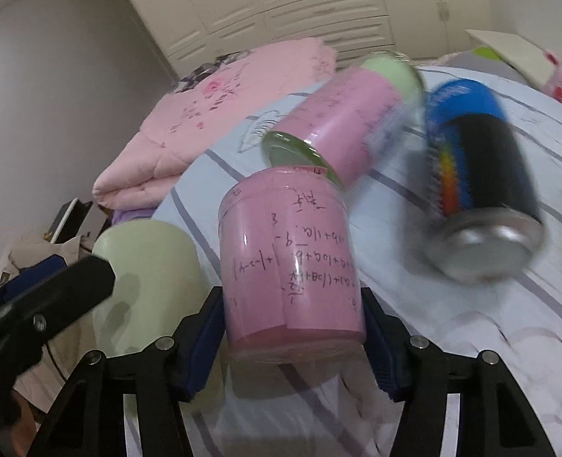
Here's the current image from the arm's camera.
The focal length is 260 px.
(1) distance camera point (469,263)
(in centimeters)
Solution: Estimated at 9.4 centimeters.
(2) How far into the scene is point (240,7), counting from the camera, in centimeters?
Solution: Point (240,7) sits about 123.8 centimeters away.
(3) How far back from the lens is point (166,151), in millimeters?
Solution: Its depth is about 729 millimeters.
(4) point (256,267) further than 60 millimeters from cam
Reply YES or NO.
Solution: YES
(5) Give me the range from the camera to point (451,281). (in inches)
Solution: About 4.6 inches from the camera.
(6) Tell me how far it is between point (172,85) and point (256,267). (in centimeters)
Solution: That's roughly 383.7 centimeters.
